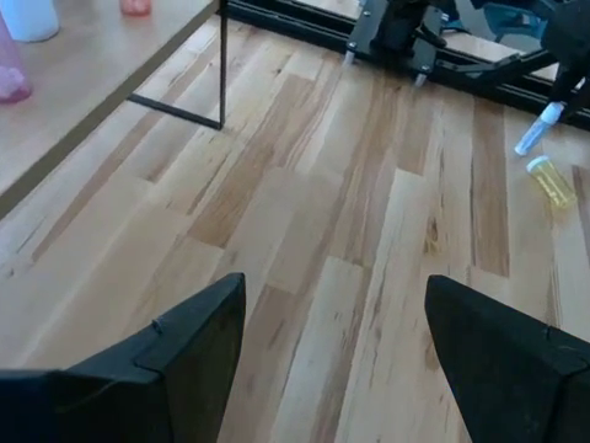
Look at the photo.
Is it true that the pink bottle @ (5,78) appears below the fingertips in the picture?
No.

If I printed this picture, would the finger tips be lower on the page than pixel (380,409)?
No.

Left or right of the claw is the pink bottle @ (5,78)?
Left.

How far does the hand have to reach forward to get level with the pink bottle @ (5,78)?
About 0.128 m.

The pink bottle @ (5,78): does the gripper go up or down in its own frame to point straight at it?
Up.

